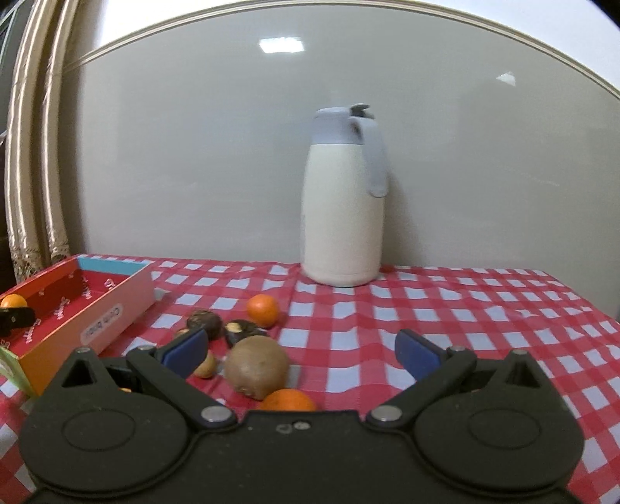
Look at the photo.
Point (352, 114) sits 36.1 centimeters from the camera.
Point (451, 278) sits 45.9 centimeters from the camera.
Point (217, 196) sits 55.3 centimeters from the camera.
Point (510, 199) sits 47.5 centimeters from the camera.
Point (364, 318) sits 33.8 centimeters from the camera.
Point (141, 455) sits 3.9 centimeters from the camera.
